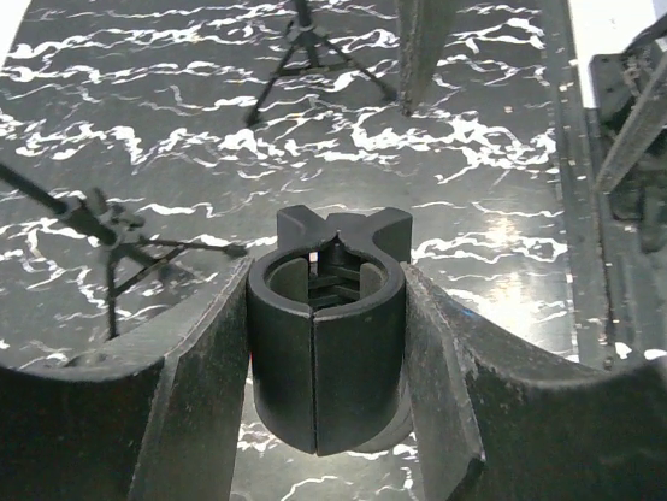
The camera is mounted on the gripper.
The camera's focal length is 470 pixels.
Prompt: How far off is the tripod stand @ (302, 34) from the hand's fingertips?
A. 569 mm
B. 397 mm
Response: B. 397 mm

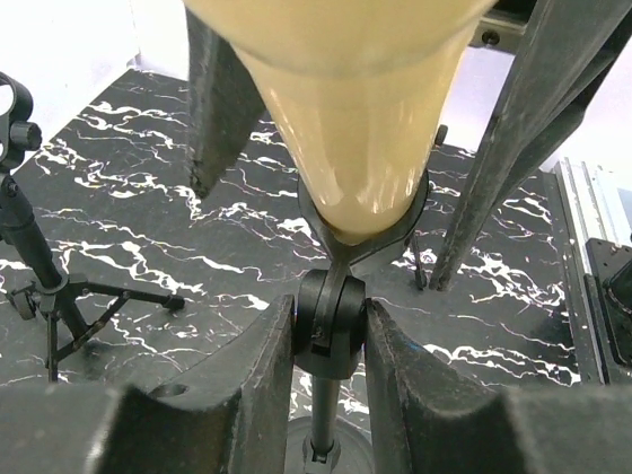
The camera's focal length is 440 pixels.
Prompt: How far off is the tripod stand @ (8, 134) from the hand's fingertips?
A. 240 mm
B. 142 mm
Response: A. 240 mm

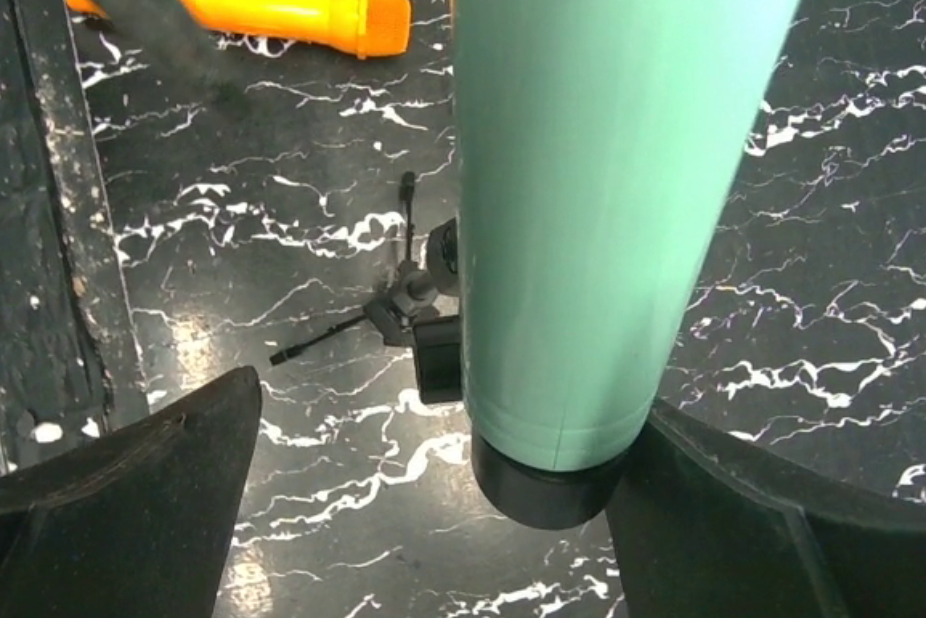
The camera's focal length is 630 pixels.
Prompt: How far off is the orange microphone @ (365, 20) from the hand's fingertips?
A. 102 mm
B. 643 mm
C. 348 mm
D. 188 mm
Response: C. 348 mm

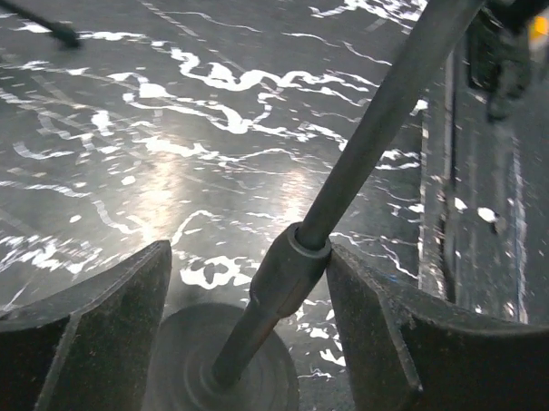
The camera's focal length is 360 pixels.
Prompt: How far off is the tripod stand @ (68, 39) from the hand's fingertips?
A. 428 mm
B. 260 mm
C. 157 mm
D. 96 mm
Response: B. 260 mm

